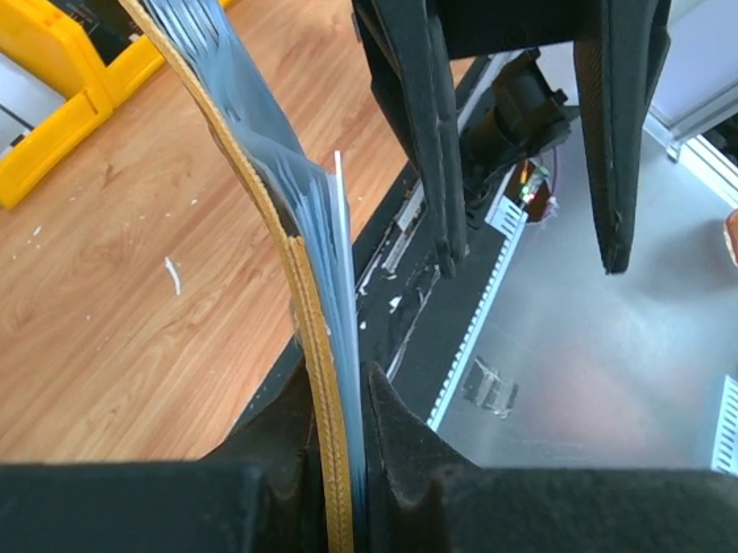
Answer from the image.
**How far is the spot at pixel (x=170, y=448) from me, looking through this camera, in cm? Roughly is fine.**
42 centimeters

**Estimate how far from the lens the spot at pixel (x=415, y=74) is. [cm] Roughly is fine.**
11 centimeters

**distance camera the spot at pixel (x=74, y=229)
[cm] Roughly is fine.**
44 centimeters

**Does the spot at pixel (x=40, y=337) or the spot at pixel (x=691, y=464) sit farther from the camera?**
the spot at pixel (x=691, y=464)

